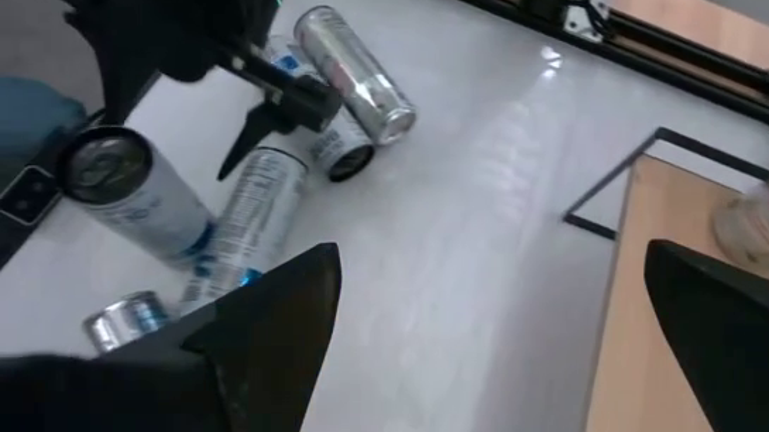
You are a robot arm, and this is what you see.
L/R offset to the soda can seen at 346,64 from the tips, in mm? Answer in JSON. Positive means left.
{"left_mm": 116}
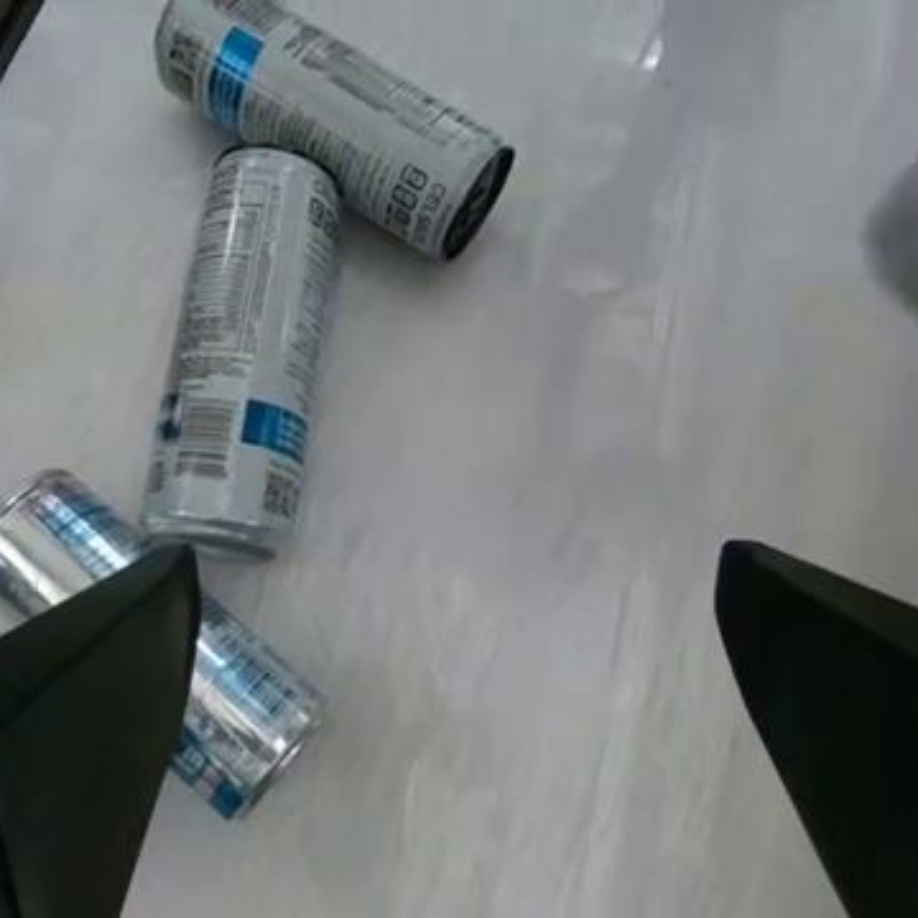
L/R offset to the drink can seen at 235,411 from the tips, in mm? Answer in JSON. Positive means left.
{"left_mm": 61}
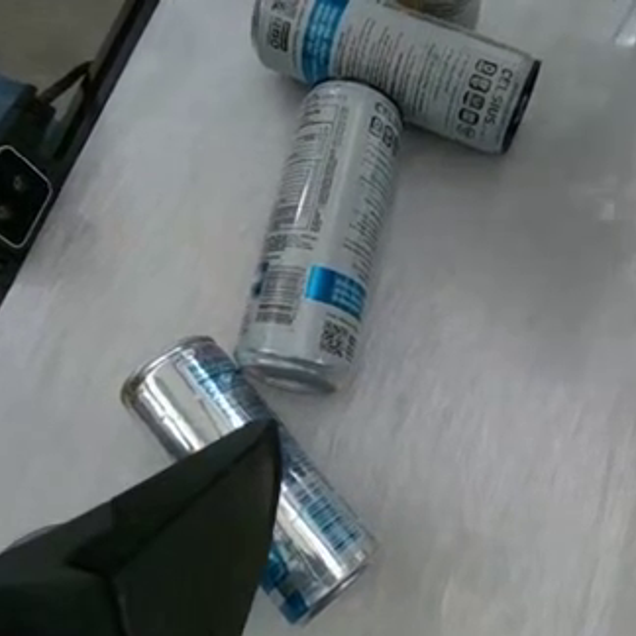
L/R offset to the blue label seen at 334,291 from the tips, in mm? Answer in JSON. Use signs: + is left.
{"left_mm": 50}
